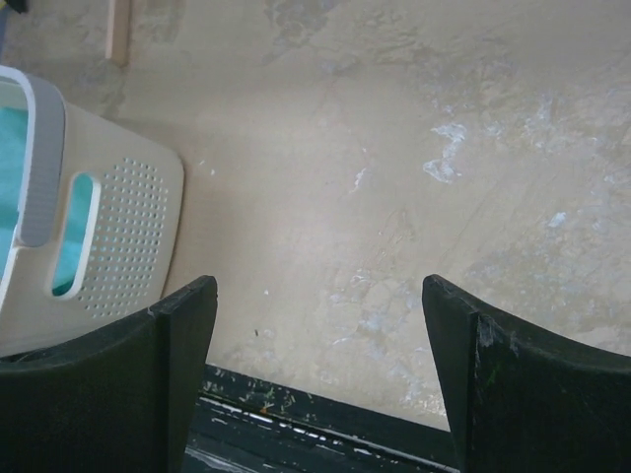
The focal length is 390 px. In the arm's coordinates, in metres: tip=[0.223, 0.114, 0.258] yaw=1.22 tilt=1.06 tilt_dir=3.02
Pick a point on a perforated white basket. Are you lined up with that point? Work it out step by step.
Perforated white basket: pixel (136, 174)
Spot straight below the gripper: (418, 286)
Error right in the image ≈ -0.275 m
Error up in the image ≈ 0.119 m
Image right, in the arm's axes = (cos(yaw), sin(yaw)) = (cos(1.22), sin(1.22)) = (0.344, 0.939)
Image up, in the arm's axes = (-sin(yaw), cos(yaw)) = (-0.939, 0.344)
Move = error right * image right + error up * image up = -0.275 * (0.344, 0.939) + 0.119 * (-0.939, 0.344) = (-0.206, -0.217) m
Target = tip + move = (0.223, 0.114) + (-0.206, -0.217) = (0.017, -0.103) m
Distance to move = sqrt((-0.206)^2 + (-0.217)^2) = 0.299 m
Lined up (within 0.02 m)? 0.299 >= 0.02, so no
